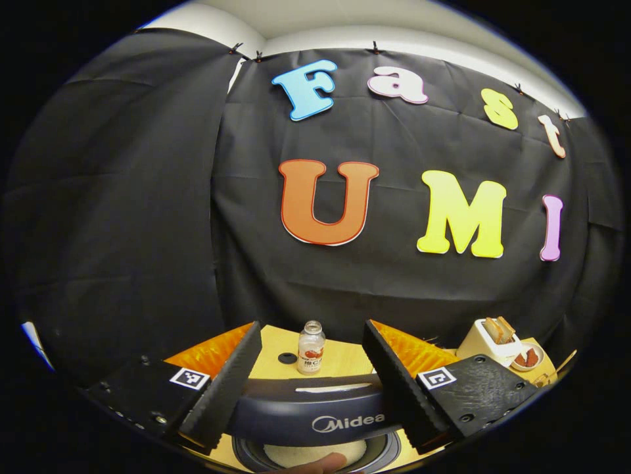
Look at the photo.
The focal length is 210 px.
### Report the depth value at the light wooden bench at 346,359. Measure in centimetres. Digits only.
51.3

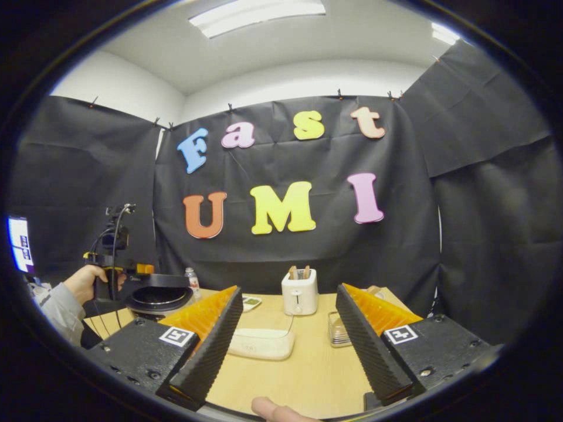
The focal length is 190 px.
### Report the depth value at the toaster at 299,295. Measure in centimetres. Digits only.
62.5

